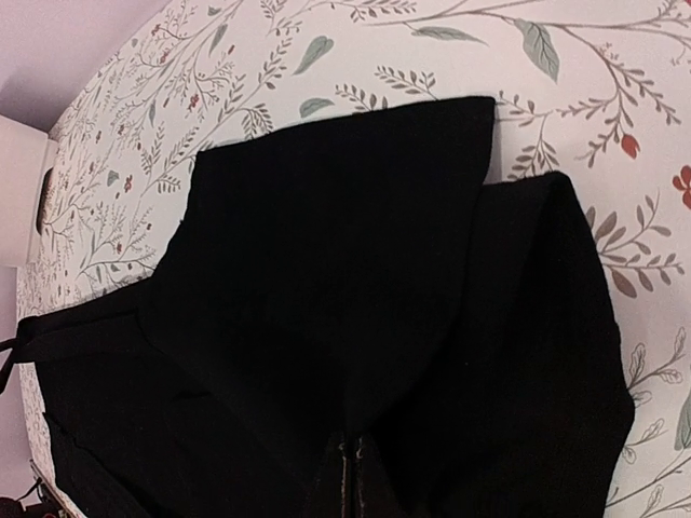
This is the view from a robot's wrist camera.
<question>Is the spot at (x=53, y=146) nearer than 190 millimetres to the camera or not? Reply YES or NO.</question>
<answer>NO.</answer>
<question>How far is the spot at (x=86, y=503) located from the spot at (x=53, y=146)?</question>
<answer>55.9 centimetres.</answer>
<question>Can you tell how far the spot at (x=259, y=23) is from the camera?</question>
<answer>23.0 centimetres.</answer>
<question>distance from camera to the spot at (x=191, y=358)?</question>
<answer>20.9 centimetres.</answer>
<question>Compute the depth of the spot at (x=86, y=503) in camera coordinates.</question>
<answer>33.1 centimetres.</answer>
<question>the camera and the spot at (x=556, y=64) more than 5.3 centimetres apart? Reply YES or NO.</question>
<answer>YES.</answer>
